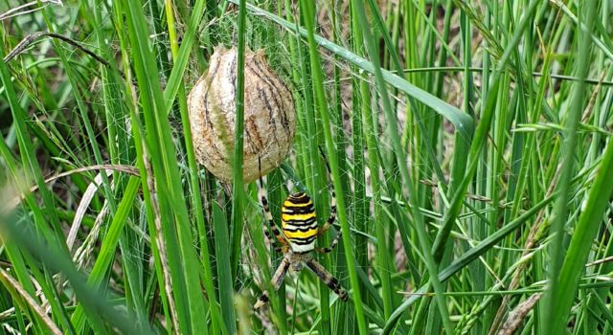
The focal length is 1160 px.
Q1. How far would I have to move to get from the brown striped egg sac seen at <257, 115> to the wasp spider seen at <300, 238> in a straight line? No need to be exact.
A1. 4 centimetres

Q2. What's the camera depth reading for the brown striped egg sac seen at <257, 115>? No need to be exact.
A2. 23 centimetres

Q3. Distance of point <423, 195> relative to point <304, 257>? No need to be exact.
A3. 4 centimetres

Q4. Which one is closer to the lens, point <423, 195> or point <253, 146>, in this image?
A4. point <253, 146>

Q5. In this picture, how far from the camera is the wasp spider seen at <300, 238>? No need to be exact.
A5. 26 centimetres

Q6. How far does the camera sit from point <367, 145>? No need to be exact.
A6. 26 centimetres

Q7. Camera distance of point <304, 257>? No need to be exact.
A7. 29 centimetres

